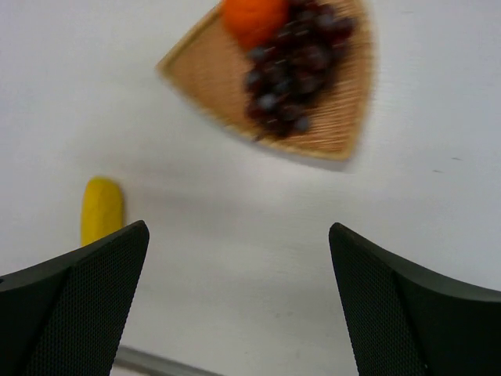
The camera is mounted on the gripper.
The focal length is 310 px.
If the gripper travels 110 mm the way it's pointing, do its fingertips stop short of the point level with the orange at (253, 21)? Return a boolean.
true

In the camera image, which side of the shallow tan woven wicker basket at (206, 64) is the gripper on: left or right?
right

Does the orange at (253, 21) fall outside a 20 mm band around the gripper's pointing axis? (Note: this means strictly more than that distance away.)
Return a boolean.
false

